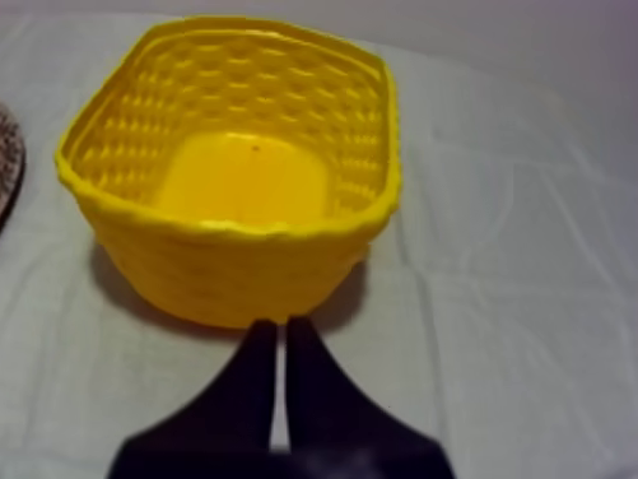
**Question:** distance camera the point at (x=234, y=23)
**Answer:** 0.352 m

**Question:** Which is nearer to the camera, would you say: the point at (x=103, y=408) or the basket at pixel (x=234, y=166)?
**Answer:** the point at (x=103, y=408)

